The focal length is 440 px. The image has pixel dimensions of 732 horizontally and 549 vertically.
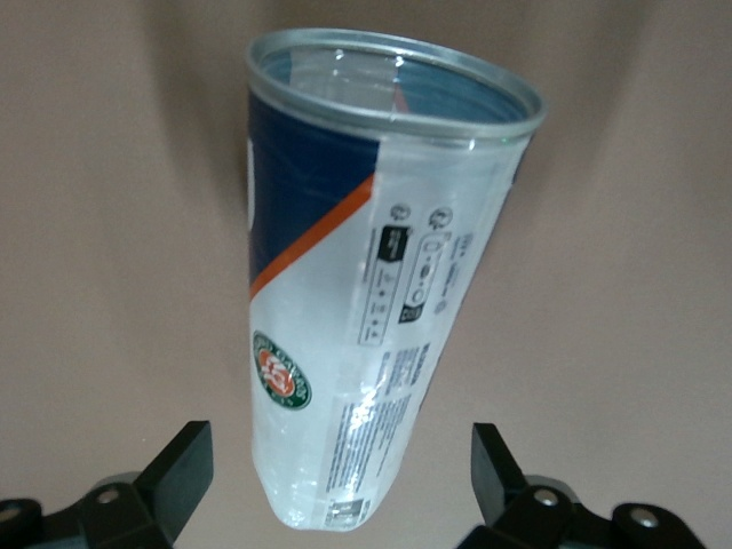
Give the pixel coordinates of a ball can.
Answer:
(366, 286)

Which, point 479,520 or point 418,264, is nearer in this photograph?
point 418,264

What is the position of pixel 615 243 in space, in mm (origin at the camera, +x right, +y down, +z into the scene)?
(104, -15, 185)

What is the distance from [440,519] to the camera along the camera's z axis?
35.5 cm

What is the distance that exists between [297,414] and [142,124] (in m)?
0.117

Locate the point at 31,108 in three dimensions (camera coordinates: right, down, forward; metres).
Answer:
(-0.120, -0.061, 0.156)

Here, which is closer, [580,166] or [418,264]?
[418,264]

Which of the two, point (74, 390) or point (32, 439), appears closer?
point (74, 390)

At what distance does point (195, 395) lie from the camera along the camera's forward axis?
25.9cm

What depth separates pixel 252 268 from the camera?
132 millimetres

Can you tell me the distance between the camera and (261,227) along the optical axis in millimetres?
115

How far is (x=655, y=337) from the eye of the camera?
0.720ft

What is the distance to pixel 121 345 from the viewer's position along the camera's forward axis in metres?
0.234

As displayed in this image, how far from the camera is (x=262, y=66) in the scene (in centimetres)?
11.0

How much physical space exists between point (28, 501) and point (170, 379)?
0.154 meters

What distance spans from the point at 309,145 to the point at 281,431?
111mm

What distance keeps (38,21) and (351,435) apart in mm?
167

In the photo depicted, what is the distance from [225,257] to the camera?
0.641ft
